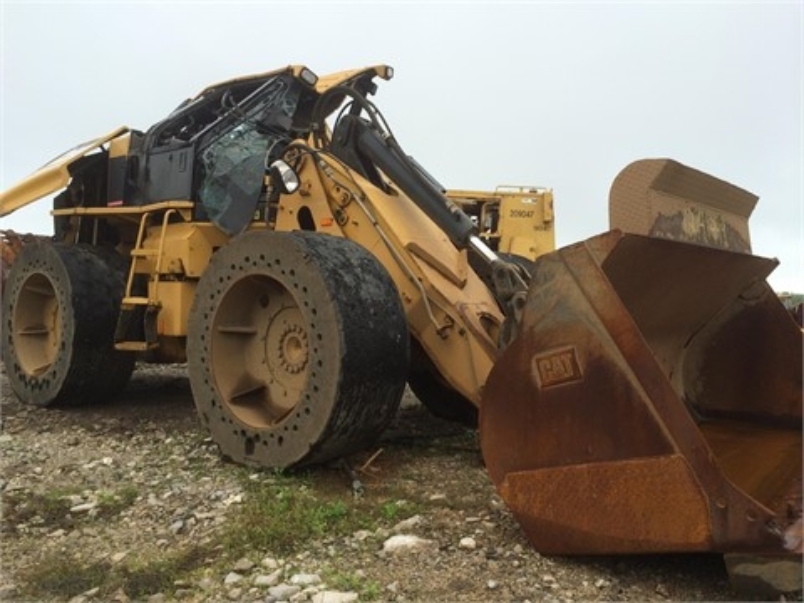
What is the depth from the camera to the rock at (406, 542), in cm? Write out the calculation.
Edges: (382, 550), (430, 541)
Real size parallel to the image plane ≈ 19.9 cm
Apparent size = √((430 - 382)² + (550 - 541)²) = 49 px
Focal length ≈ 750 px
Depth = focal length · real size / apparent size = 750 · 19.9 / 49 = 304.6 cm
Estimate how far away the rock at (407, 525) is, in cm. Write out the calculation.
Edges: (391, 530), (422, 518)
Real size parallel to the image plane ≈ 14.3 cm
Apparent size = √((422 - 391)² + (530 - 518)²) = 33 px
Depth = focal length · real size / apparent size = 750 · 14.3 / 33 = 325.0 cm
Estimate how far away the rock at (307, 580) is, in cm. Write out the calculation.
Edges: (290, 578), (321, 581)
Real size parallel to the image plane ≈ 11.5 cm
Apparent size = √((321 - 290)² + (581 - 578)²) = 31 px
Depth = focal length · real size / apparent size = 750 · 11.5 / 31 = 278.2 cm
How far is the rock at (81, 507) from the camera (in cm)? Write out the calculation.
Edges: (70, 509), (96, 505)
Real size parallel to the image plane ≈ 13.4 cm
Apparent size = √((96 - 70)² + (509 - 505)²) = 26 px
Depth = focal length · real size / apparent size = 750 · 13.4 / 26 = 386.5 cm
